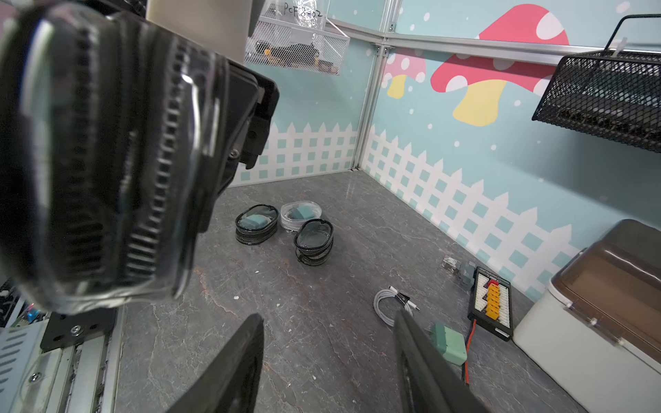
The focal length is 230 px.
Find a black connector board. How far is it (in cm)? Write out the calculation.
Location: (490, 302)
Edges: (469, 301), (510, 305)
Size in the image = √((510 - 469)² + (305 - 301)²) = 41 px
True size ≈ 8.5 cm
Distance from the camera = focal length · true size / size in the image = 230 · 8.5 / 41 = 47.7 cm
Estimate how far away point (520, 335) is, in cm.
39.0
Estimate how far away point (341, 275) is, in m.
0.472
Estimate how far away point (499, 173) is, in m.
0.555
